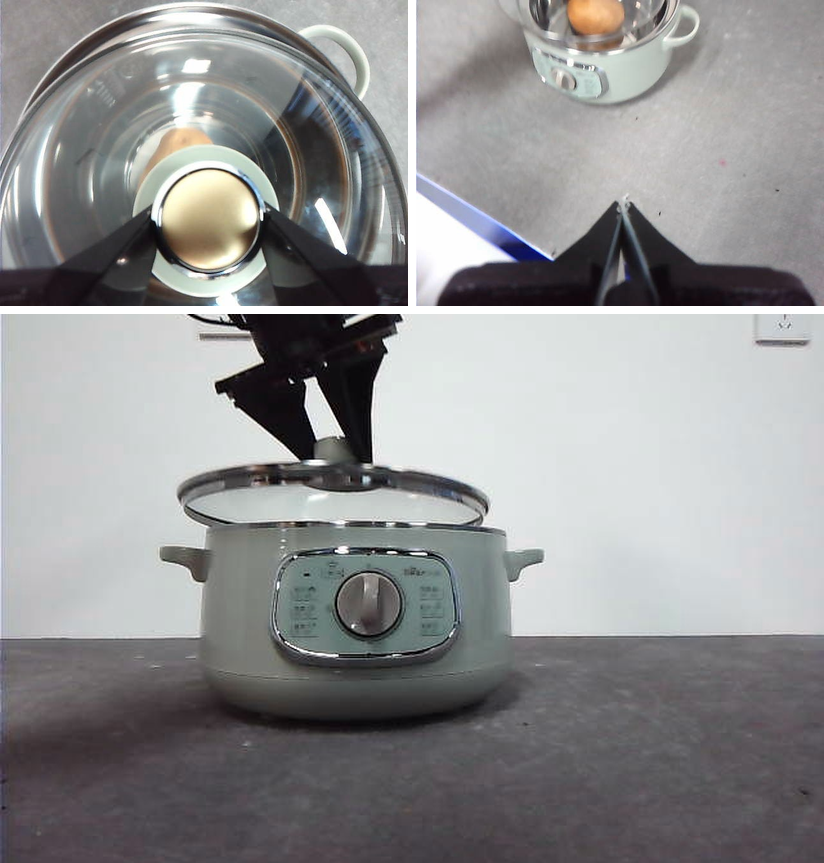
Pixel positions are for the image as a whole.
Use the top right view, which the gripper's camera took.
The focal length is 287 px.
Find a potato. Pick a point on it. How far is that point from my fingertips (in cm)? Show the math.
Where the fingertips would meet: at (624, 207), depth: about 13.4 cm
Potato: at (596, 16), depth: about 45.5 cm
Forward = object depth - fingertip depth = 45.5 - 13.4 = 32.1 cm
Right of the fingertips: about -4.4 cm
Down from the fingertips: about -24.0 cm
Straight-line distance = sqrt(forward^2 + right^2 + down^2) = sqrt(32.1^2 + (-4.4)^2 + (-24.0)^2) = 40.3 cm
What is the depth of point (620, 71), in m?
0.410
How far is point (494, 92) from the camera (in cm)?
51.1
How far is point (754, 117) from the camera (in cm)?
49.5
